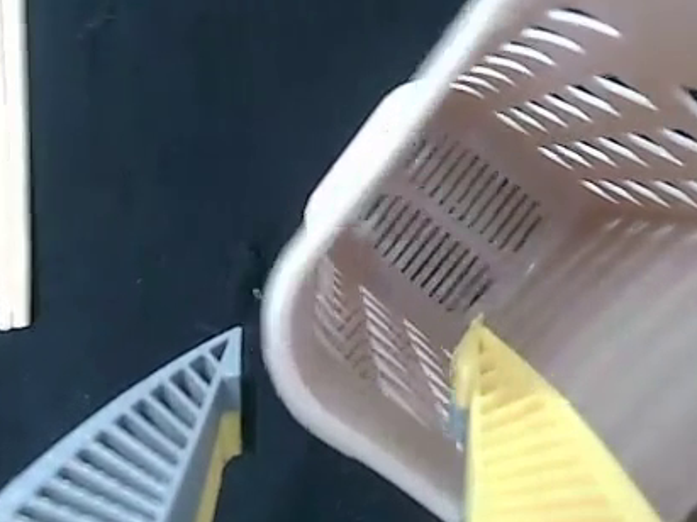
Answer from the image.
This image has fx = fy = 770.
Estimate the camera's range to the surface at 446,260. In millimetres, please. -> 234 mm
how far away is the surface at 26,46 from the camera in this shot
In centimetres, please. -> 24.1 cm
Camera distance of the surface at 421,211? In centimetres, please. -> 23.3 cm
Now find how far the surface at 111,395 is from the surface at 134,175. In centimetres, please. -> 7.5 cm
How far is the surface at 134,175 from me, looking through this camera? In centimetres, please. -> 24.9 cm
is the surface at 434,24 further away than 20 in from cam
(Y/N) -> N
